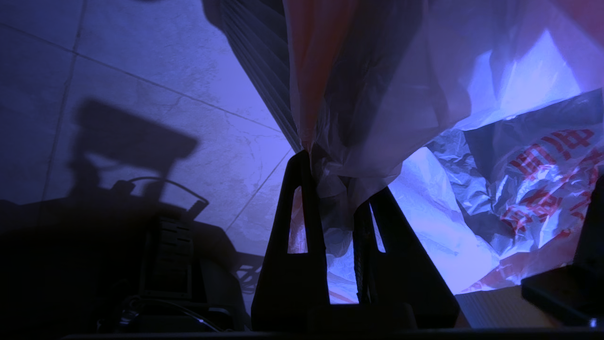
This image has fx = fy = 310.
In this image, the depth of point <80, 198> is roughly 48.2 centimeters.
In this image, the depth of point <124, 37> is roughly 33.3 centimeters.
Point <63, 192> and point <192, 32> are 32.8 centimeters apart.
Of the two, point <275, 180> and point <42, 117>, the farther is point <275, 180>.
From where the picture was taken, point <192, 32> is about 34.7 centimeters away.
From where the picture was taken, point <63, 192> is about 46.6 centimeters away.
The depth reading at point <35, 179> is 43.7 centimeters.
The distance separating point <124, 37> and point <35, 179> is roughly 26.7 centimeters.
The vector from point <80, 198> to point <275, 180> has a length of 31.4 centimeters.
